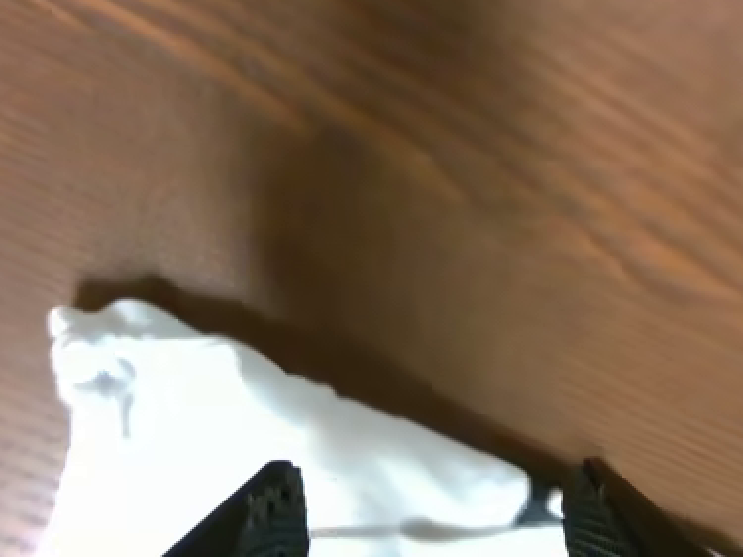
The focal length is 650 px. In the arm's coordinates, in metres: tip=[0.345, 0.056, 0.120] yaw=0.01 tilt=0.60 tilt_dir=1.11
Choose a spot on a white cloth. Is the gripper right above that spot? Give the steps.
White cloth: pixel (187, 409)
Going straight down, the gripper lands at: (321, 389)
Gap right in the picture ~ -0.043 m
Gap up in the picture ~ -0.006 m
Picture right, in the arm's axes = (cos(yaw), sin(yaw)) = (cos(0.01), sin(0.01)) = (1.000, 0.010)
Picture up, in the arm's axes = (-sin(yaw), cos(yaw)) = (-0.010, 1.000)
Move = gap right * picture right + gap up * picture up = -0.043 * (1.000, 0.010) + (-0.006) * (-0.010, 1.000) = (-0.043, -0.006) m
Target = tip + move = (0.345, 0.056) + (-0.043, -0.006) = (0.302, 0.050) m
Length of the move = sqrt((-0.043)**2 + (-0.006)**2) = 0.043 m
Lined up (within 0.02 m)? 0.043 >= 0.02, so no
